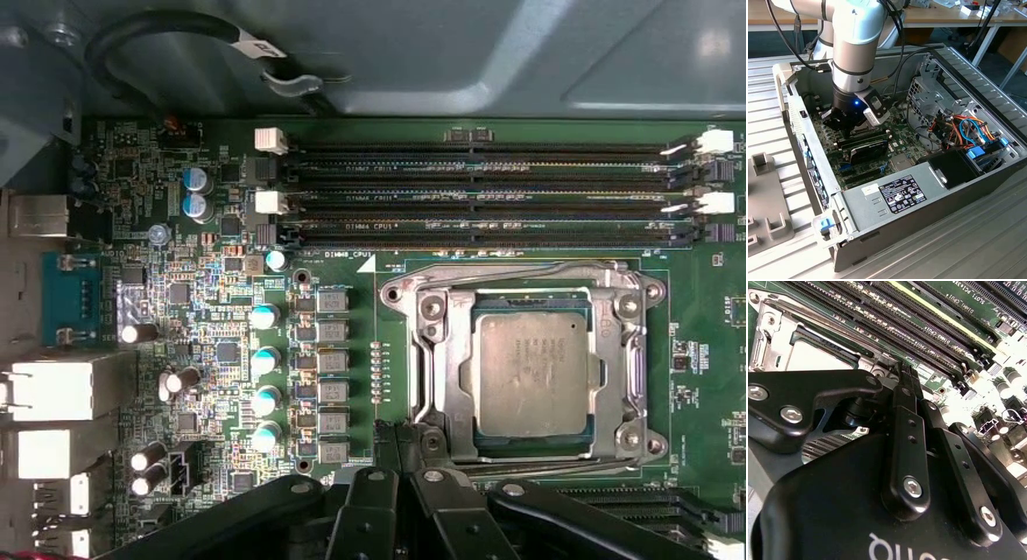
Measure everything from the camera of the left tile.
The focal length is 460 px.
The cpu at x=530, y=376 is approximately 4.1 cm in width.
